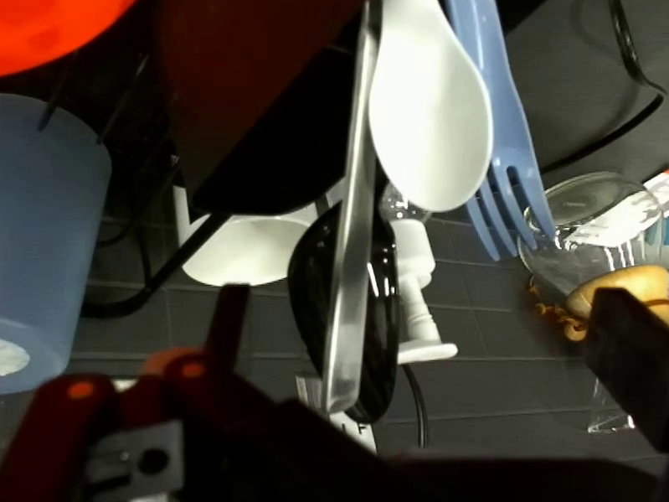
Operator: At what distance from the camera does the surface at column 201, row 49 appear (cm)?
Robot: Its depth is about 20.1 centimeters.
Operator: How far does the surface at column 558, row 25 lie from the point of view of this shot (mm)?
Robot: Its depth is about 398 millimeters.
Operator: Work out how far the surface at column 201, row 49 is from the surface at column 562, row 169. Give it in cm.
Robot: I'd say 44.8 centimeters.
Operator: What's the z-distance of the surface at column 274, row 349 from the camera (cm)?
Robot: Somewhere near 42.0 centimeters.
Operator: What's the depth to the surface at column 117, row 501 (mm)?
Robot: Somewhere near 107 millimeters.
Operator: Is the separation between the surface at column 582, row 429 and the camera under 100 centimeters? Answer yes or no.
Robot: Yes.
